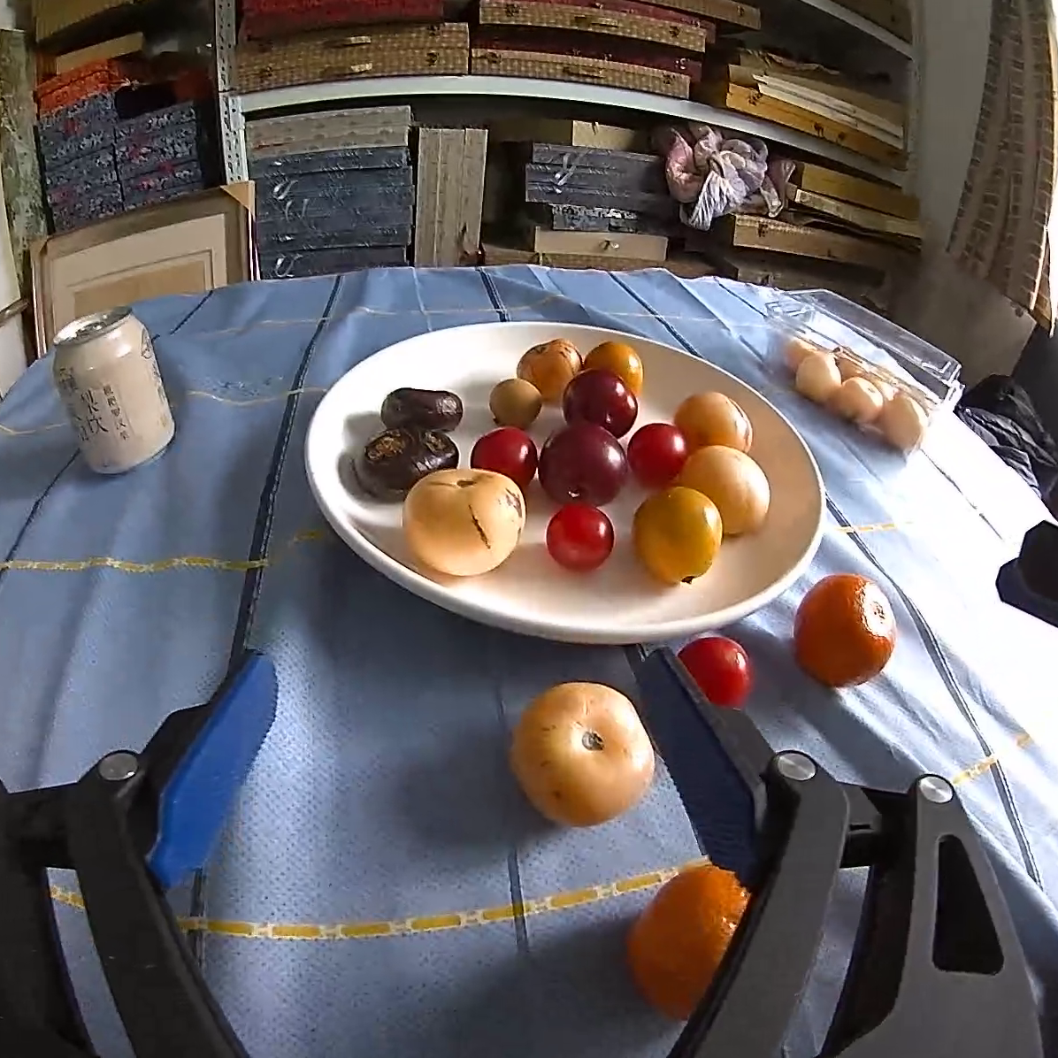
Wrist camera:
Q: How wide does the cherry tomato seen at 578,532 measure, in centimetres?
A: roughly 2.7 cm
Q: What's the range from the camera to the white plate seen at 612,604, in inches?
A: roughly 8.0 in
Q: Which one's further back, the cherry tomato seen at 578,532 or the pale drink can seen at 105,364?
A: the pale drink can
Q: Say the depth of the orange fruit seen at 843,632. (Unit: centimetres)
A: roughly 15.8 cm
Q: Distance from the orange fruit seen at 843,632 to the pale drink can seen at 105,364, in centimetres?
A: roughly 36.6 cm
